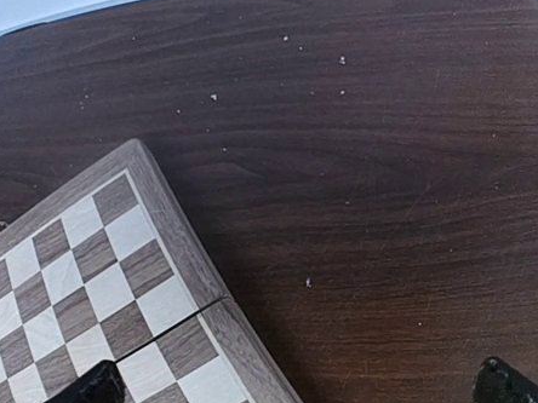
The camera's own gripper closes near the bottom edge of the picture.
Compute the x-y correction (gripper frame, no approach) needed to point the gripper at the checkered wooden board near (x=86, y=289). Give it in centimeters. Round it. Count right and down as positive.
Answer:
(-14, 8)
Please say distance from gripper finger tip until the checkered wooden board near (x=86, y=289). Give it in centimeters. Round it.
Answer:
20
